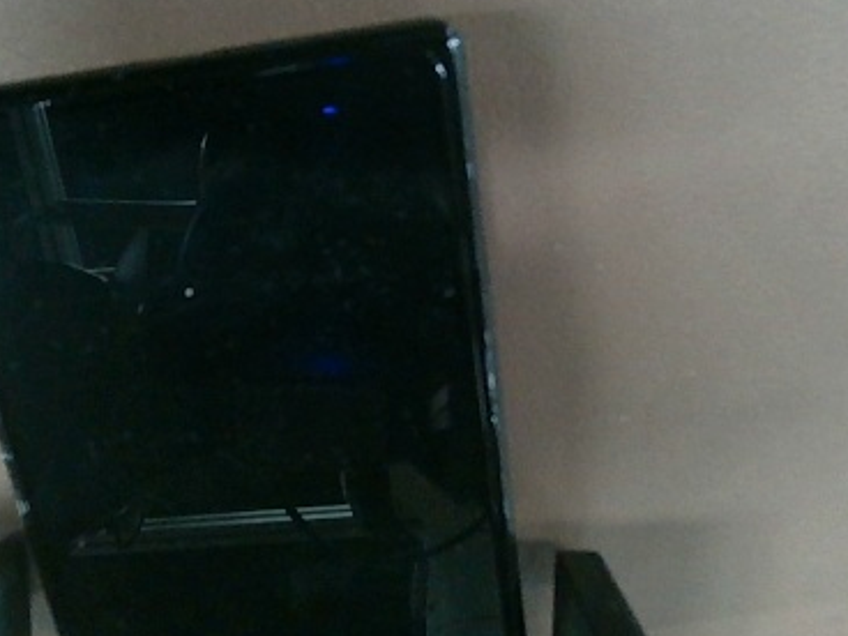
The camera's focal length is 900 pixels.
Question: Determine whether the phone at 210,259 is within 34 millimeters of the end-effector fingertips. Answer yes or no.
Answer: no

